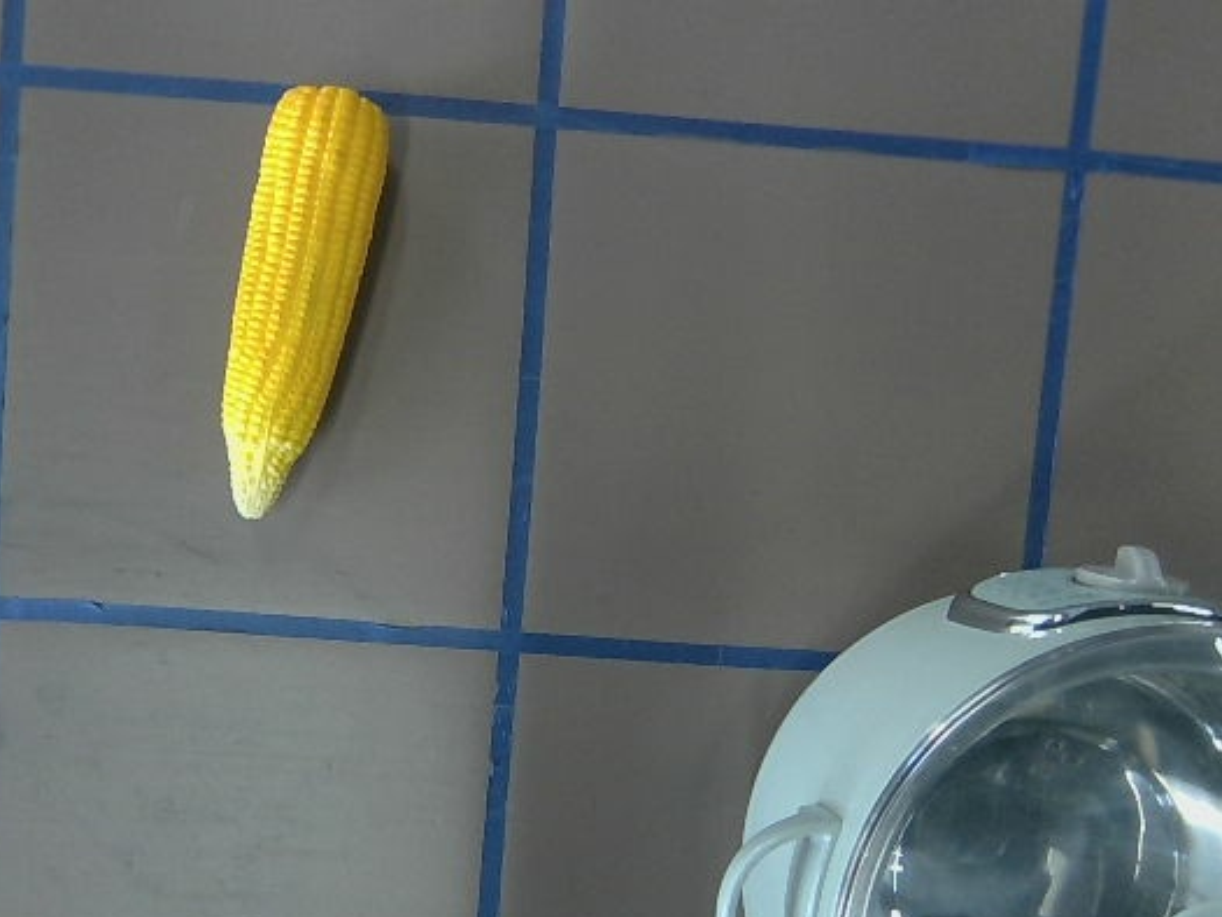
Question: Does the corn @ x=308, y=280 fit in 2.8 centimeters of space side to side?
Options: Yes | No
Answer: No

Question: longest dimension the corn @ x=308, y=280
Options: 18.5 centimeters | 6.4 centimeters | 10.8 centimeters
Answer: 18.5 centimeters

Question: distance the pot @ x=820, y=769 and the corn @ x=308, y=280
Options: 8.9 centimeters | 28.3 centimeters | 15.9 centimeters
Answer: 28.3 centimeters

Question: From where this photo was taken, how far away is the pot @ x=820, y=769?
Options: 41.1 centimeters | 60.1 centimeters | 87.8 centimeters
Answer: 41.1 centimeters

